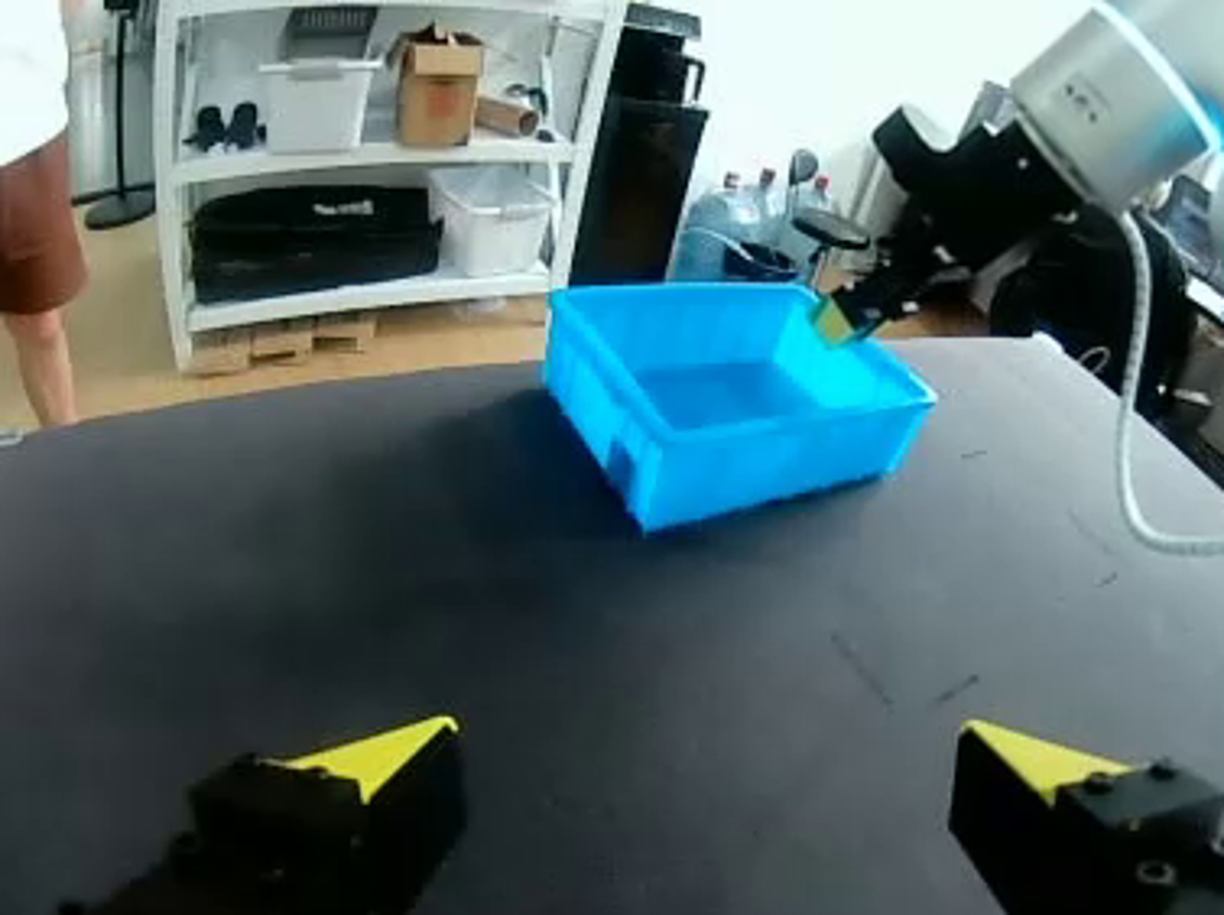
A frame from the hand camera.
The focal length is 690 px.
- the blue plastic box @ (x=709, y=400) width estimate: 24.8 centimetres.
